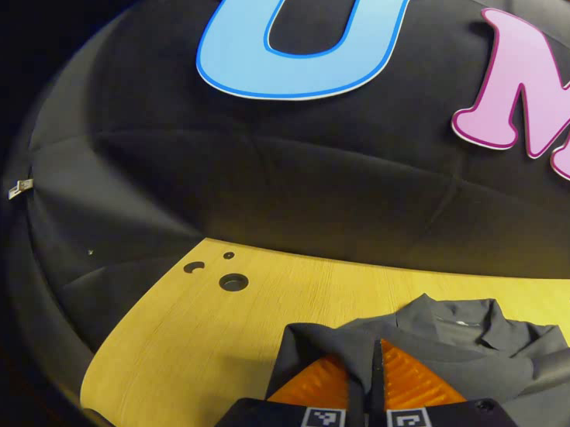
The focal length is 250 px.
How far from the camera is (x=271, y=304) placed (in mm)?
393

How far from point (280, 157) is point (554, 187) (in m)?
0.502

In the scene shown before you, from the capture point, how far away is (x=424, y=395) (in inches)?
2.33

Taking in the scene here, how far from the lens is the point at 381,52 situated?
25.2cm

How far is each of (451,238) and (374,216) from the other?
0.163 m

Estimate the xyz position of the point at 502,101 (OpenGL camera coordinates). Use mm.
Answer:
(289, 203, -222)

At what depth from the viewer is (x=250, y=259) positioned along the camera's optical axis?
51.7cm

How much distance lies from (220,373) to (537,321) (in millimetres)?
589

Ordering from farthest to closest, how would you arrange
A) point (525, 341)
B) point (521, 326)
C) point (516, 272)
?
point (516, 272)
point (521, 326)
point (525, 341)

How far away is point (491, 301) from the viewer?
32.0 cm

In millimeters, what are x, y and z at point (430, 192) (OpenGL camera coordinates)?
(228, 43, -345)

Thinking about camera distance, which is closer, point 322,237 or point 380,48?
point 380,48

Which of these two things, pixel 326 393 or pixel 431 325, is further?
pixel 431 325

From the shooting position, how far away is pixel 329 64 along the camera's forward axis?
27.9 centimetres

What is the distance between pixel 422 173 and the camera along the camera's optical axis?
0.331m

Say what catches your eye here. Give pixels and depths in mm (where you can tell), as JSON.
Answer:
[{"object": "dark grey collared garment", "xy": [485, 352]}, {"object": "yellow wooden table", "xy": [198, 337], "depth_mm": 313}]

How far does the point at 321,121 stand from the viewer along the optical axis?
0.331m

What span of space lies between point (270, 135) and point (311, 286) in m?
0.303
